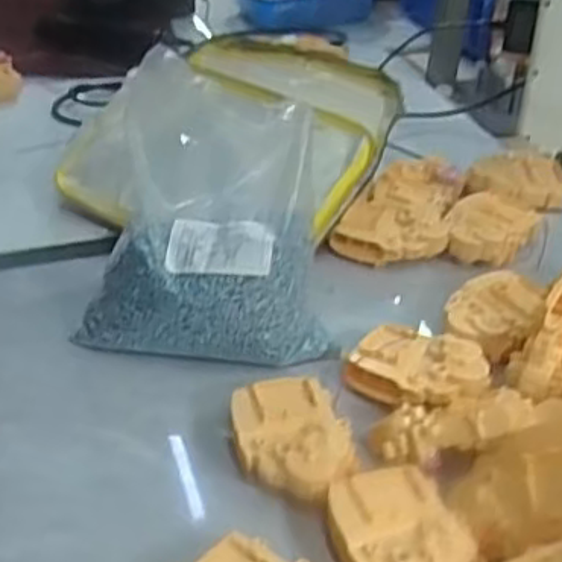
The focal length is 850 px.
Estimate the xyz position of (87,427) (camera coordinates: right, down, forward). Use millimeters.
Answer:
(-135, 102, 586)

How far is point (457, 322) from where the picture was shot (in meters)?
0.653

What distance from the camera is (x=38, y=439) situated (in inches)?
22.42

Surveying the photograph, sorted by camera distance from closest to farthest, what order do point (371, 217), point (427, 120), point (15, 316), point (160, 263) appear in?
1. point (160, 263)
2. point (15, 316)
3. point (371, 217)
4. point (427, 120)

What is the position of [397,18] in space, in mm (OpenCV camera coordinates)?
(175, -395, 1314)

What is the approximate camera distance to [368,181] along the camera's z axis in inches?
31.27

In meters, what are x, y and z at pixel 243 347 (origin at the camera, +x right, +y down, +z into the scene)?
(-0.028, 0.049, 0.631)

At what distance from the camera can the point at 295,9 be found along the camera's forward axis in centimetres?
128.7

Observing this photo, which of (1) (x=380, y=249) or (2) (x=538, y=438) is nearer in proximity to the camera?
(2) (x=538, y=438)

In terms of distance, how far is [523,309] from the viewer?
66.5cm

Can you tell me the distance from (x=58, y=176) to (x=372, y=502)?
0.480 meters

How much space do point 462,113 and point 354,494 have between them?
0.630 m

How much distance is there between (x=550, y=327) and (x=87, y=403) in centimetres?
33.2

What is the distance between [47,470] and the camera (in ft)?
1.786

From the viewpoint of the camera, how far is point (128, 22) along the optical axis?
1221 millimetres

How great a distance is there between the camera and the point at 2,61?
3.586 ft

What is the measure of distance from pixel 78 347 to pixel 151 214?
0.401 feet

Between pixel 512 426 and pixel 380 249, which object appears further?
pixel 380 249

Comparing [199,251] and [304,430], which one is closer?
[304,430]

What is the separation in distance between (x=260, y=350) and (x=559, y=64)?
1.257 ft

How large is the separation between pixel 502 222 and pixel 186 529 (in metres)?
0.420

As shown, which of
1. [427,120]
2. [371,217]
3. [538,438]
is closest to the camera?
[538,438]

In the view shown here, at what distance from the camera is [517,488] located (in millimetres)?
498
